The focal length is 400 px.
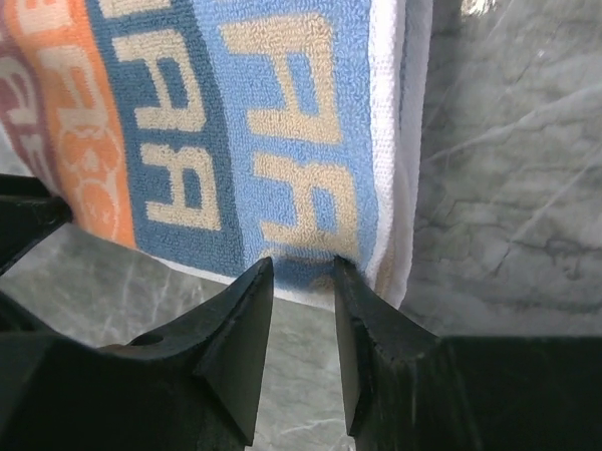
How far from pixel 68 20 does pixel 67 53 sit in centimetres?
1.6

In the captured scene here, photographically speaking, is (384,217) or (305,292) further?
(305,292)

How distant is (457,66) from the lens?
4.29 inches

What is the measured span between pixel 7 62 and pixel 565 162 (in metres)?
0.259

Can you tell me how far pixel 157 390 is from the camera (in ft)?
0.173

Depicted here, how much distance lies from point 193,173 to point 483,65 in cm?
11.4

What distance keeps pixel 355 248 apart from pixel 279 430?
0.139 m

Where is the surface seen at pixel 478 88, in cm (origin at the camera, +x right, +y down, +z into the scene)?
(5.0, -3.8, 10.8)

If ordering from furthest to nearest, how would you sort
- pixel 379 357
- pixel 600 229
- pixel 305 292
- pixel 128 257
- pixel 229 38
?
1. pixel 128 257
2. pixel 305 292
3. pixel 229 38
4. pixel 600 229
5. pixel 379 357

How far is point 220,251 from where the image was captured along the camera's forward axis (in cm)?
17.0

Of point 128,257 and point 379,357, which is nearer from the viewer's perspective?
point 379,357

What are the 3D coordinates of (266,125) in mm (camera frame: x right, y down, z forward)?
(-12, -34, 133)

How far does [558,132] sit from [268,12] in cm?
8.7

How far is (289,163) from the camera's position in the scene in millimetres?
133

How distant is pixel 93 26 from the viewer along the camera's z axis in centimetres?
16.2

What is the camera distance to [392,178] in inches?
4.43

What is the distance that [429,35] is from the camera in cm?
10.5

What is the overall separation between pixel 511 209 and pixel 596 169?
2.3cm

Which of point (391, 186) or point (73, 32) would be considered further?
point (73, 32)

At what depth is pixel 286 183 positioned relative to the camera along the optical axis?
0.137 meters

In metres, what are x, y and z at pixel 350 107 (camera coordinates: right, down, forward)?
(0.014, -0.034, 0.111)

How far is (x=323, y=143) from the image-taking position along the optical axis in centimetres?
12.2

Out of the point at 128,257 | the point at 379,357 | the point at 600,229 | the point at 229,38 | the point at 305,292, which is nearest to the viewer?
the point at 379,357
